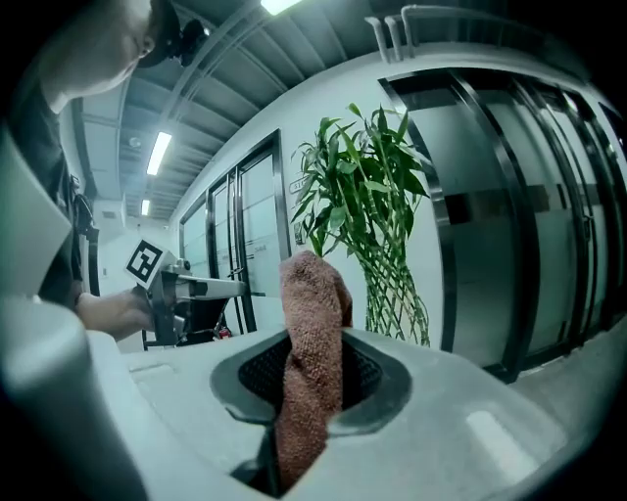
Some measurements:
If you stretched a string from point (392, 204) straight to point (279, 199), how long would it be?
1114 mm
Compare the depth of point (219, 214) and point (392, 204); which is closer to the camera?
point (392, 204)
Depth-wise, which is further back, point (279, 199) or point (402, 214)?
point (279, 199)
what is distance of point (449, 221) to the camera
704 mm
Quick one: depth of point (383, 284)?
543 mm
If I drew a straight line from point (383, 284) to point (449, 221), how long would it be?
638 mm
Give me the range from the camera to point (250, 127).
1650 mm
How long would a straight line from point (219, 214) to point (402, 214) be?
2392 mm
